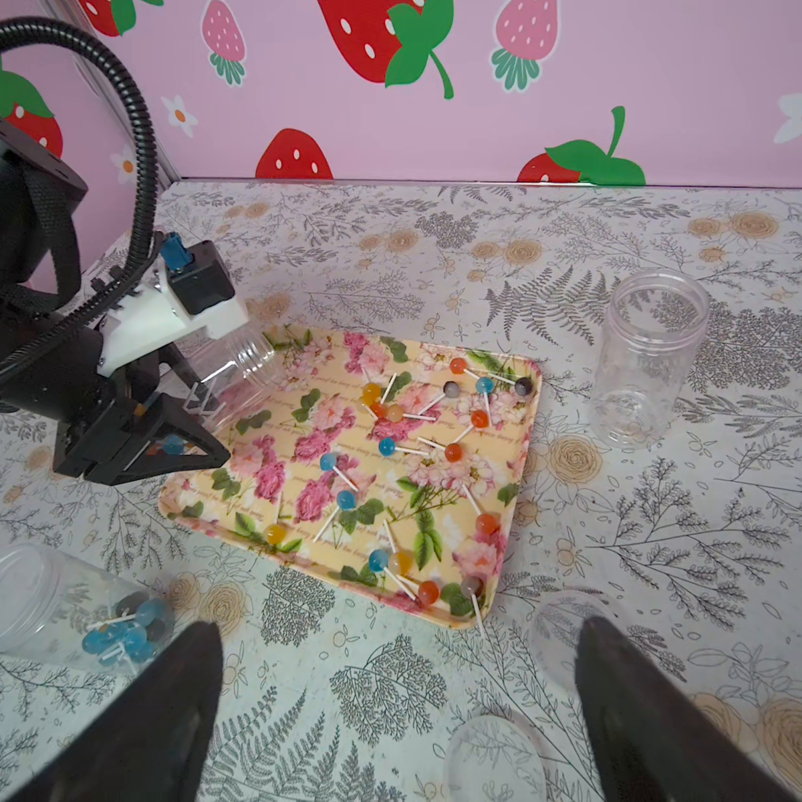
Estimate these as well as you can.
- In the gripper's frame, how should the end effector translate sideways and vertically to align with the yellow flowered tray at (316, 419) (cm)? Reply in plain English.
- The alignment correction needed for the yellow flowered tray at (316, 419) in the tool frame is 7.7 cm to the left and 11.9 cm down.
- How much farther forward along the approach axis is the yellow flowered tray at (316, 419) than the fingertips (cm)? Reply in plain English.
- Only counting the approach direction, the yellow flowered tray at (316, 419) is forward of the fingertip plane by 30.1 cm.
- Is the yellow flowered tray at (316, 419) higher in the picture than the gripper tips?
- Yes.
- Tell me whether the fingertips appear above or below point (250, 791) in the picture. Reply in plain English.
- The fingertips appear above point (250, 791) in the picture.
